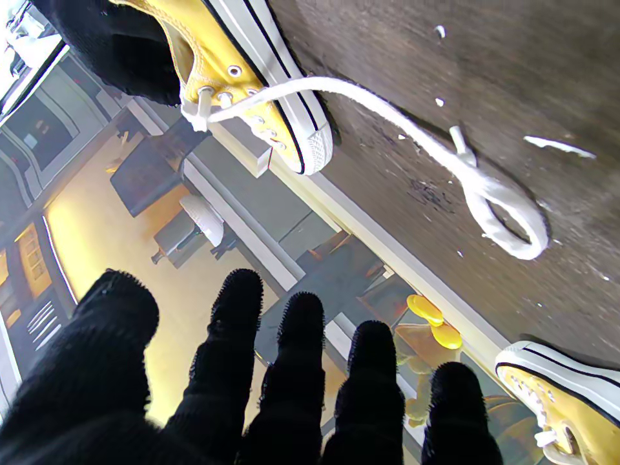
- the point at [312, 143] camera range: 31.2 centimetres
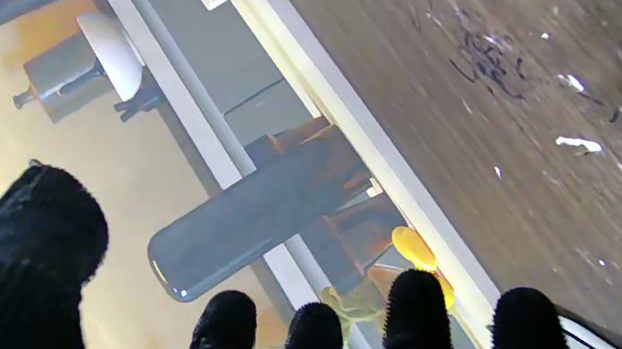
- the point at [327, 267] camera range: 47.4 centimetres
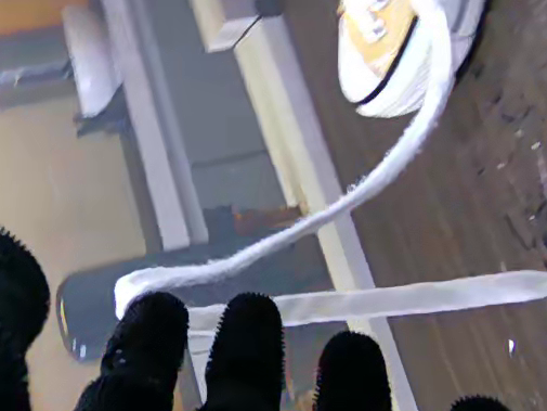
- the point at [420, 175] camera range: 37.7 centimetres
